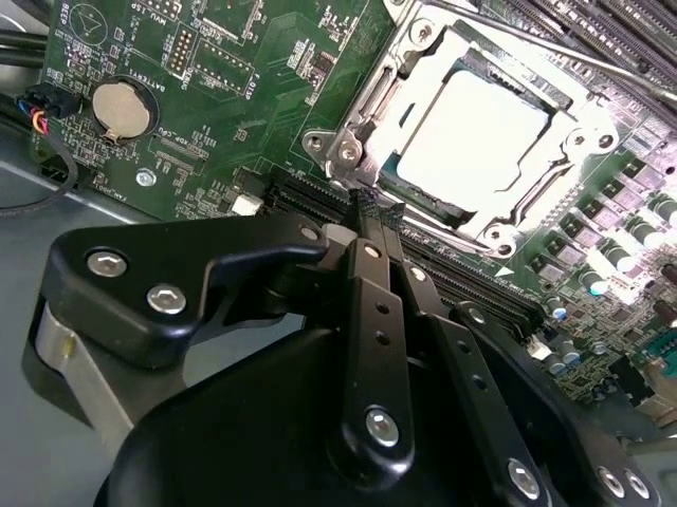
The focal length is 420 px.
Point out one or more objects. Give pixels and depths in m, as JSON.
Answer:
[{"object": "closed cpu cover", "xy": [577, 138], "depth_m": 0.151}, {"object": "cpu socket", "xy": [481, 143], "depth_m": 0.149}]

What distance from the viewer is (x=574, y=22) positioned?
0.13 meters

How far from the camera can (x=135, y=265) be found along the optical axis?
0.07 metres

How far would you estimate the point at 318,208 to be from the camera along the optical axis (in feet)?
0.56

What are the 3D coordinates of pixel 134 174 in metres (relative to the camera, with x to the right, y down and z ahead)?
(-0.081, -0.031, 0.168)

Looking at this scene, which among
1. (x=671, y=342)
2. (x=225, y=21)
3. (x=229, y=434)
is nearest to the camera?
(x=229, y=434)

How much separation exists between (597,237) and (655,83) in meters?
0.06

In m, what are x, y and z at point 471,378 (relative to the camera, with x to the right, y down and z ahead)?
(0.026, 0.025, 0.082)

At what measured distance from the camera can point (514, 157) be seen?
153 millimetres

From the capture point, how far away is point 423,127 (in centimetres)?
14.7

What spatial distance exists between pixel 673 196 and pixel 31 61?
25.5 cm

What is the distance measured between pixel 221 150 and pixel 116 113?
38 mm

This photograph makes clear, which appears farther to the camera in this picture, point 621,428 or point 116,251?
point 621,428

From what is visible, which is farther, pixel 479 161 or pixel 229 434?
pixel 479 161

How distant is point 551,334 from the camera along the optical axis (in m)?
0.19

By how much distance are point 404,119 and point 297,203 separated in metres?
0.05

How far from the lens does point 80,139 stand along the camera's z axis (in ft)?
0.53

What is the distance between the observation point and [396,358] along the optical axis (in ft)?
0.26
